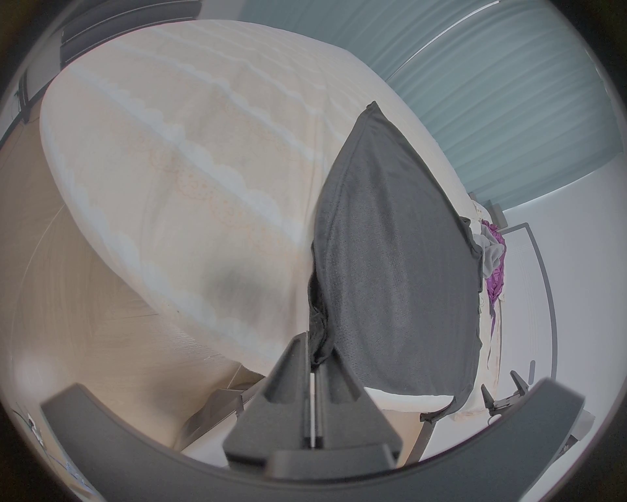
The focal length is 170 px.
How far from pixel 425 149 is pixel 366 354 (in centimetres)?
66.9

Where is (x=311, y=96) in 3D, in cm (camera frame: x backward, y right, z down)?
(-18.2, -0.2, -21.0)

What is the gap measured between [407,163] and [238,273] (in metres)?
0.344

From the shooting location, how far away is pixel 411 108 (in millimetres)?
1033

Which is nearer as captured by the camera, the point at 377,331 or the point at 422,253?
the point at 377,331

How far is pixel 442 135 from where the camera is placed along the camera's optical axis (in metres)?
1.081

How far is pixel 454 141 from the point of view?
1058 millimetres

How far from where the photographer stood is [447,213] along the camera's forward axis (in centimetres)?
34.4

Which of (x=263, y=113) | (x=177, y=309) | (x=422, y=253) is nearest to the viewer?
(x=177, y=309)

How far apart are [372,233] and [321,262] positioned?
0.242ft

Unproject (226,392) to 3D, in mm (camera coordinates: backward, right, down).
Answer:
(-286, -193, 315)

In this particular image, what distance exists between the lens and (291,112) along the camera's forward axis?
0.150 metres

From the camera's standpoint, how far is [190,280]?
0.255 feet

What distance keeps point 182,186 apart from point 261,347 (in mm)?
109

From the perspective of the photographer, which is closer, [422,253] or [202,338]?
[202,338]

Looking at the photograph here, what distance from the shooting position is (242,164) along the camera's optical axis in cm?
10.6

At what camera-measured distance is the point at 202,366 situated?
1.154 feet

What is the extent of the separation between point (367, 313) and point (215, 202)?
5.56 inches

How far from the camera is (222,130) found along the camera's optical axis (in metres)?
0.103

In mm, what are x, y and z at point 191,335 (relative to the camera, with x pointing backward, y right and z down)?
(-87, -78, 54)

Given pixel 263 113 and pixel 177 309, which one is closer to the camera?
pixel 177 309

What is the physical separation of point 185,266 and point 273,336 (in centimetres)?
6.4

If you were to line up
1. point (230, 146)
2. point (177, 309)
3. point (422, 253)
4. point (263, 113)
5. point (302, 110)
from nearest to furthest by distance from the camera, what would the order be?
1. point (177, 309)
2. point (230, 146)
3. point (263, 113)
4. point (302, 110)
5. point (422, 253)
